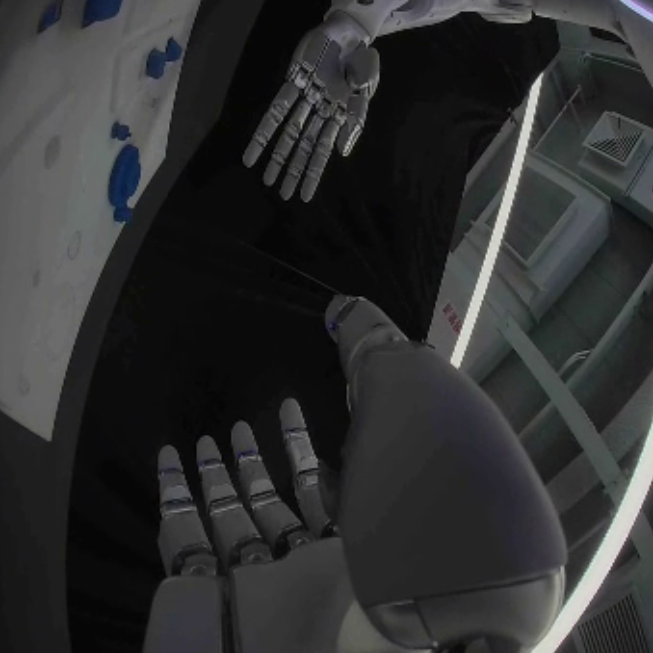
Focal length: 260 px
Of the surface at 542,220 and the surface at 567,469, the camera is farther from the surface at 542,220.
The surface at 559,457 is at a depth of 1.5 m.
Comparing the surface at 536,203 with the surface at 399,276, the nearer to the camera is the surface at 399,276.
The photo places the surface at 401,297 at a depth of 1.2 m.
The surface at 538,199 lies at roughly 1.8 m from the camera.
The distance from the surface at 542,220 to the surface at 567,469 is 1.8 m.
